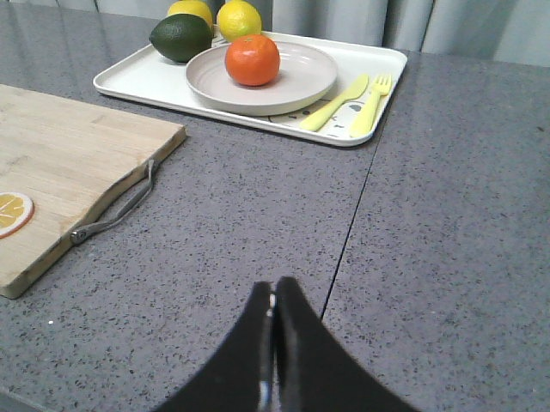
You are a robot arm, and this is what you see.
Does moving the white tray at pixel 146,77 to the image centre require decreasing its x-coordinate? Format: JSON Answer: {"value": "no"}
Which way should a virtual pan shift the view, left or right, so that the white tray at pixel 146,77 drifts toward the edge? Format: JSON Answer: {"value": "right"}
